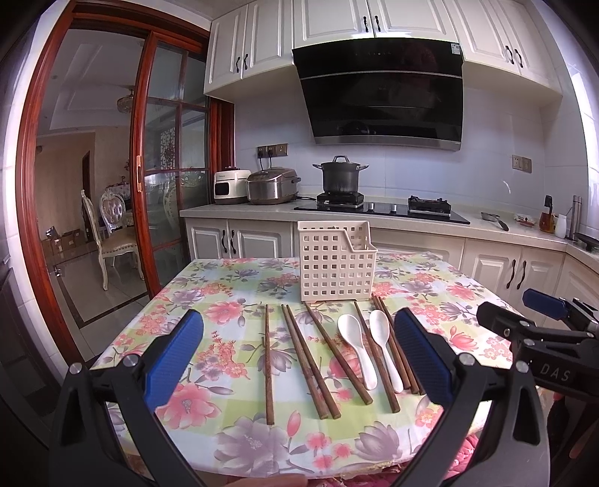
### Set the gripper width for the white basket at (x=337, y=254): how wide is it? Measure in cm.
14.3 cm.

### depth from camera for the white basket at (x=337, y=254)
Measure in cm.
41.6 cm.

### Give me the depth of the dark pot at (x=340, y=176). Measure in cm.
110.0 cm.

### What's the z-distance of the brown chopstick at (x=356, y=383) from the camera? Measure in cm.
24.3 cm.

